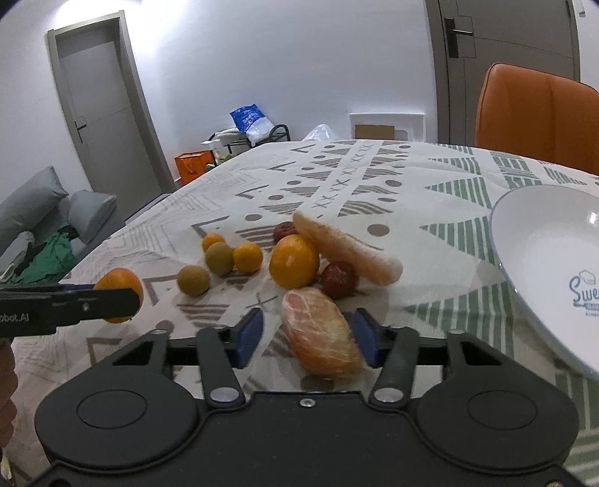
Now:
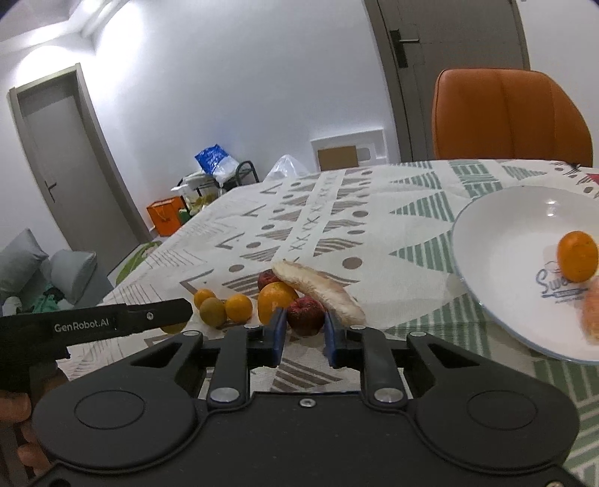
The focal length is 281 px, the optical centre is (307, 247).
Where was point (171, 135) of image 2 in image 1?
[209, 89]
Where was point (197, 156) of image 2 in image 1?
[232, 113]
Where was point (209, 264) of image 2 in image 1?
[225, 211]
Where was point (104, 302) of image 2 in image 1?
[110, 238]
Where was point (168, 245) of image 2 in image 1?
[187, 189]
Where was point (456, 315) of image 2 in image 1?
[483, 305]
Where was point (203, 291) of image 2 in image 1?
[213, 235]
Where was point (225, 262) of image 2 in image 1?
[243, 211]
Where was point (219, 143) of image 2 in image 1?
[256, 103]
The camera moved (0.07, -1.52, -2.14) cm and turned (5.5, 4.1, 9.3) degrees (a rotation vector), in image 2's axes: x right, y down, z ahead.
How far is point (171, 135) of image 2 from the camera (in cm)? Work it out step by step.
Same point in image 1: (209, 89)
Lens distortion: too large to triangulate
Depth by eye: about 195.0 cm
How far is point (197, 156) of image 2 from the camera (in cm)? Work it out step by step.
Same point in image 1: (232, 113)
Lens distortion: too large to triangulate
Depth by eye: about 174.3 cm
